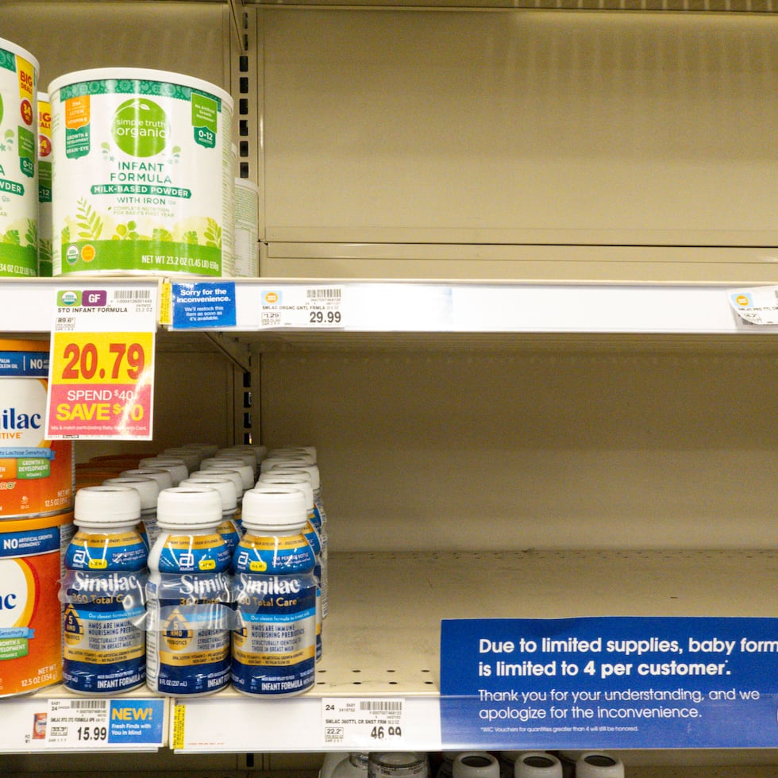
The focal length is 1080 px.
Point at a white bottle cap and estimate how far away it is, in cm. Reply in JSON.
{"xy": [106, 506], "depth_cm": 71.7}
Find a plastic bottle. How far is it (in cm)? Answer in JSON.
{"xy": [105, 593], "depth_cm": 70.9}
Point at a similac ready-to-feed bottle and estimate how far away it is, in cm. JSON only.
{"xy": [189, 595], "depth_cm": 70.7}
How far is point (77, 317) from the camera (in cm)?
71.0
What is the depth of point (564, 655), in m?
0.73
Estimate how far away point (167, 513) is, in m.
0.71
